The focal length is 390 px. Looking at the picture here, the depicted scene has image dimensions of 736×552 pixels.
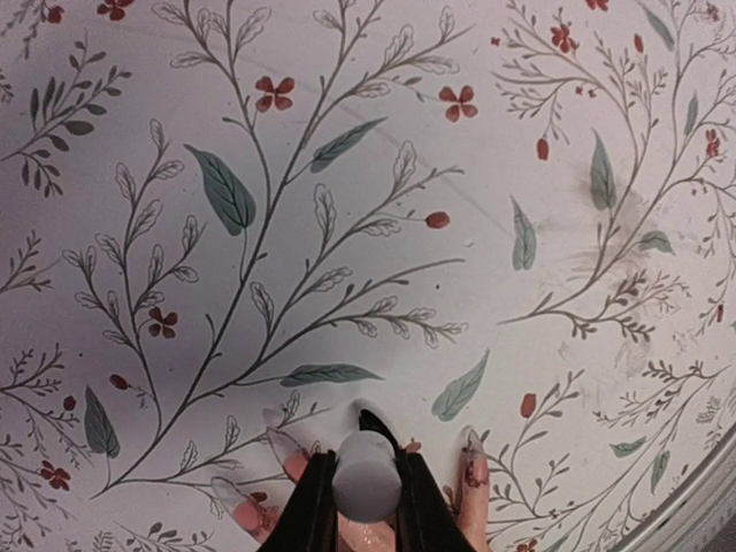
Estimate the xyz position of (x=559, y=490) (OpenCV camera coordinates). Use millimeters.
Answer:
(95, 107, 154)

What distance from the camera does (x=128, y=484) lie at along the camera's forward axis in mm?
132

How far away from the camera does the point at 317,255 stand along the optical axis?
127 millimetres

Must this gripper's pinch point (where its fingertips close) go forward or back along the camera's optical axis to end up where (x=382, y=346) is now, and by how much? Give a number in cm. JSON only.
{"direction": "forward", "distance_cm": 4.0}

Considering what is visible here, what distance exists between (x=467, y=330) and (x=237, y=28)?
134mm

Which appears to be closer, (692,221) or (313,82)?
(313,82)

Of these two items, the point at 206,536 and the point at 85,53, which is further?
the point at 206,536

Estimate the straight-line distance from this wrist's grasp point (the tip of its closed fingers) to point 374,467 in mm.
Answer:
21

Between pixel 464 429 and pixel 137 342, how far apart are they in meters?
0.128

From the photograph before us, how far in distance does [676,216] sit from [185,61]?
213 millimetres

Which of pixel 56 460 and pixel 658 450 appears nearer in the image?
pixel 56 460

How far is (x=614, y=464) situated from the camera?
6.17 inches

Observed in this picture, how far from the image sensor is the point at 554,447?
0.490 feet

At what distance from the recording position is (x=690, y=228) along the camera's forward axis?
14.2 cm

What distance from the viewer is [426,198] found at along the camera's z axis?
0.128 m

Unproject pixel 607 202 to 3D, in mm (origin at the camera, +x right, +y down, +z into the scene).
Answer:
(97, -27, 135)

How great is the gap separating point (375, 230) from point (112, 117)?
0.337 ft

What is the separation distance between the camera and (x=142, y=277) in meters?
0.121

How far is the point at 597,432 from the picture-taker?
151 millimetres

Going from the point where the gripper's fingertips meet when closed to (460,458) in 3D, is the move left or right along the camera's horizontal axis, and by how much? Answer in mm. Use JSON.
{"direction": "right", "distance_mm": 39}

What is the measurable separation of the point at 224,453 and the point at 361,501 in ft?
0.277

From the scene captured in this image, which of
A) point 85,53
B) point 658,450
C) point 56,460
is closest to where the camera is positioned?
point 85,53

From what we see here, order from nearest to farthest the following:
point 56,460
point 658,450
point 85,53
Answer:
point 85,53
point 56,460
point 658,450

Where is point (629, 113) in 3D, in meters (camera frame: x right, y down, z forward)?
(0.112, -0.067, 0.131)

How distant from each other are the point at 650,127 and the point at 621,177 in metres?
0.032

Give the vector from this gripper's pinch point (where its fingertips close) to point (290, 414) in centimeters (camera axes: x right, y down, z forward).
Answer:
(-2.7, 0.0, 4.0)

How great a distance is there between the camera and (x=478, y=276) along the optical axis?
13.3 cm
